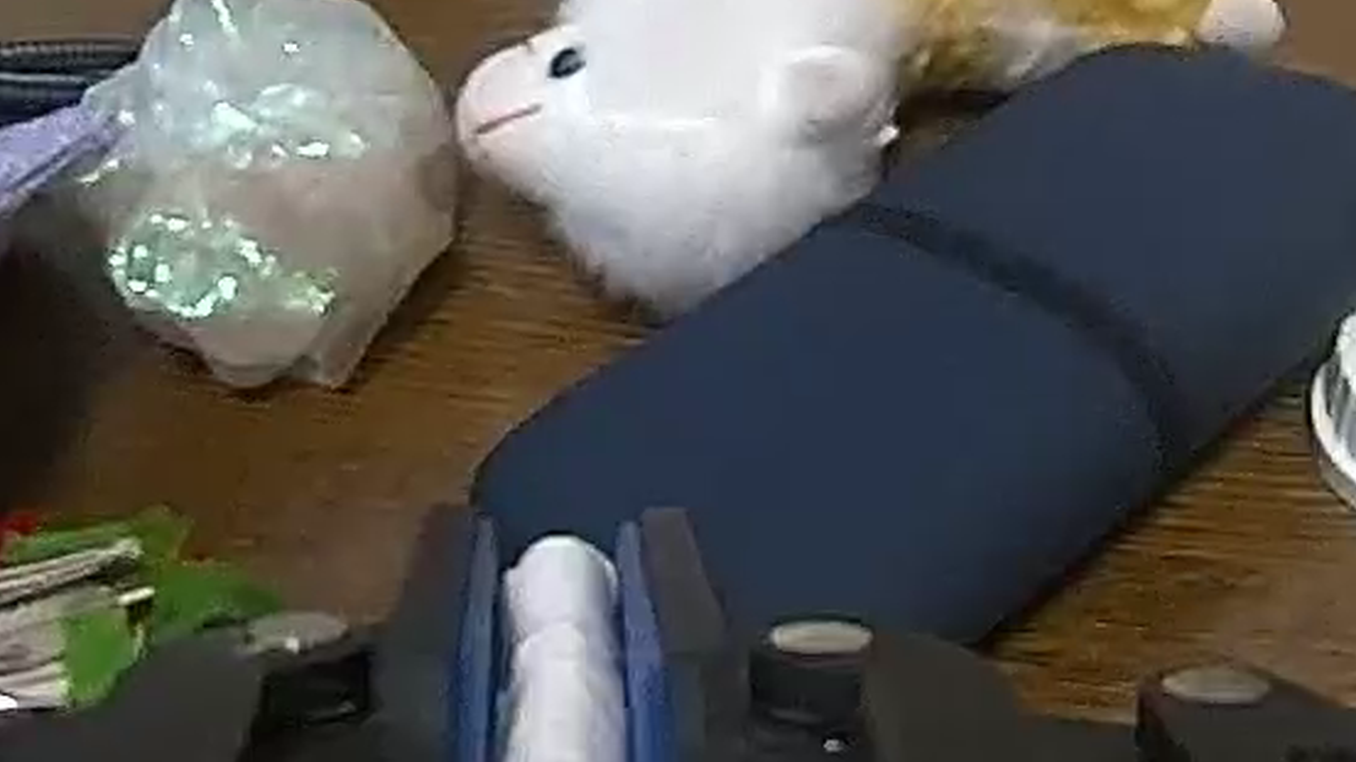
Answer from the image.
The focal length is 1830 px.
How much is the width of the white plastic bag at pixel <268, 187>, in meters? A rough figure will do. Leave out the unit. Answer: 0.06
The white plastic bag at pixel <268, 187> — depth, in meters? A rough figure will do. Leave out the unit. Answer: 0.27
